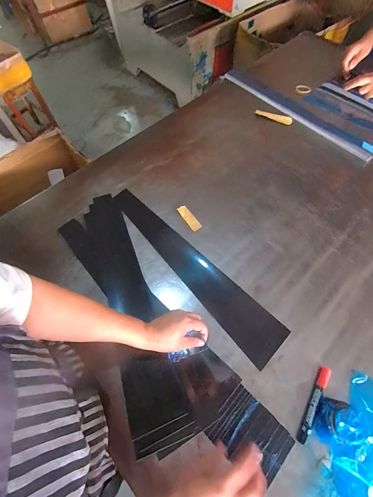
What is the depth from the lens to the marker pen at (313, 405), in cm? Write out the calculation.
Edge pixels: (326, 367), (301, 443)
Real size across the line of sight ≈ 14.9 cm
Size in the image = √((326 - 301)² + (443 - 367)²) = 80 px
Focal length ≈ 240 px
Distance = focal length × real size / size in the image = 240 × 14.9 / 80 = 44.7 cm
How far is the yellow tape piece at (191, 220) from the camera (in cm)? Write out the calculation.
Edge pixels: (179, 207), (198, 230)
Real size across the line of sight ≈ 7.9 cm
Size in the image = √((198 - 179)² + (230 - 207)²) = 30 px
Distance = focal length × real size / size in the image = 240 × 7.9 / 30 = 63.2 cm
